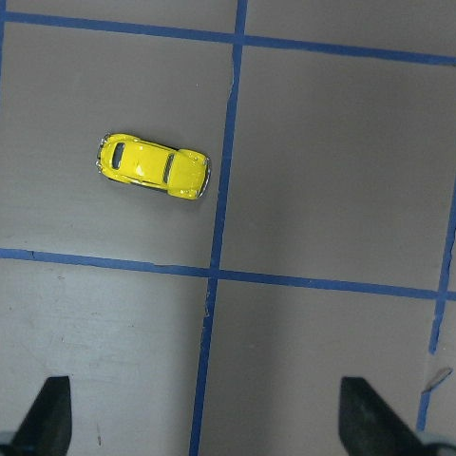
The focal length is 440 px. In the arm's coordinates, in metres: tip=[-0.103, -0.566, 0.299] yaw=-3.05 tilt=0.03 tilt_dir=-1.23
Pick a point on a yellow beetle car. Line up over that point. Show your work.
Yellow beetle car: at (128, 159)
Spot straight below the gripper: (182, 262)
Error right in the image ~ -0.052 m
Error up in the image ~ 0.106 m
Image right, in the arm's axes = (cos(yaw), sin(yaw)) = (cos(-3.05), sin(-3.05)) = (-0.996, -0.091)
Image up, in the arm's axes = (-sin(yaw), cos(yaw)) = (0.091, -0.996)
Move = error right * image right + error up * image up = -0.052 * (-0.996, -0.091) + 0.106 * (0.091, -0.996) = (0.061, -0.101) m
Target = tip + move = (-0.103, -0.566) + (0.061, -0.101) = (-0.042, -0.667) m
Distance to move = sqrt(0.061**2 + (-0.101)**2) = 0.118 m
Lined up already (within 0.02 m)? 0.118 >= 0.02, so no
